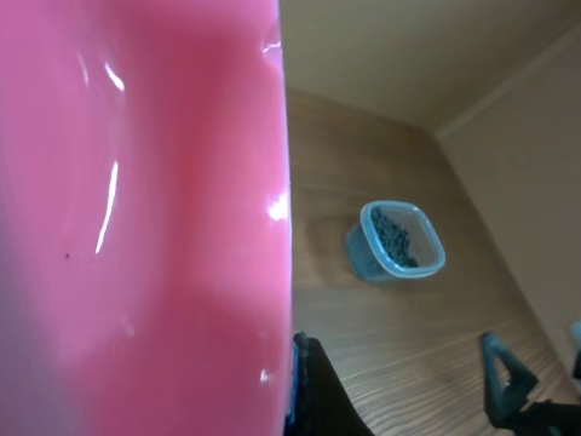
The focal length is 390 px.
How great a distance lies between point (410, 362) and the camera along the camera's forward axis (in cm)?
55.6

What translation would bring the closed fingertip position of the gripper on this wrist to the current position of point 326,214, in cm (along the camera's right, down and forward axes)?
(5.6, -3.9, 51.7)

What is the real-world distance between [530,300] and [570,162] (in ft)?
1.047

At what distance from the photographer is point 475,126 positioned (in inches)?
39.46

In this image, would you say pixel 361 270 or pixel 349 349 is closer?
pixel 349 349

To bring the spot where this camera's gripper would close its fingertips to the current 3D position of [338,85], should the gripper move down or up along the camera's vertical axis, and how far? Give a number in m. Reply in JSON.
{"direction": "up", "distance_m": 0.296}

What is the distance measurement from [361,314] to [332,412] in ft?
1.655

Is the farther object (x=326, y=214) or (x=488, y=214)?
(x=488, y=214)

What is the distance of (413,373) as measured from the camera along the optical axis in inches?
21.54

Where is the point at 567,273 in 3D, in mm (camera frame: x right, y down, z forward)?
(602, 120, 846)

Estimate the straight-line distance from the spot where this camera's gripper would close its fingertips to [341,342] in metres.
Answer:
0.427

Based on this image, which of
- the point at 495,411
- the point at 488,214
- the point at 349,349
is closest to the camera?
the point at 495,411

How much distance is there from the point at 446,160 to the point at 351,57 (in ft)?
1.458

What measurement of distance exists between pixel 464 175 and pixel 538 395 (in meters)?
0.532

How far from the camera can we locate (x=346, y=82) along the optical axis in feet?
2.568

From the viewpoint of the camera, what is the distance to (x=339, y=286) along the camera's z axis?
0.547m

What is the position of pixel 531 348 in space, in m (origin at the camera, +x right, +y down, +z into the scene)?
(0.487, 0.263, 0.785)

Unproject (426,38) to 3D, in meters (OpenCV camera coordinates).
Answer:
(0.258, -0.340, 0.740)

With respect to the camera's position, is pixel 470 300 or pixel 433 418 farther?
pixel 470 300

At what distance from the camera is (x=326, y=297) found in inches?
20.62

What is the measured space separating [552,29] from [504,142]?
25.2 cm

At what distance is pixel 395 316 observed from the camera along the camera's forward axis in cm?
58.6

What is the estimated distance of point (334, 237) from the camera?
59.6 cm

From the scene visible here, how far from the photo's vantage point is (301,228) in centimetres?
56.4

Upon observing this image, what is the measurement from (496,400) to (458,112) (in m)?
0.801

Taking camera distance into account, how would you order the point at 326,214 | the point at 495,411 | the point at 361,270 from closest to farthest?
the point at 495,411 < the point at 361,270 < the point at 326,214
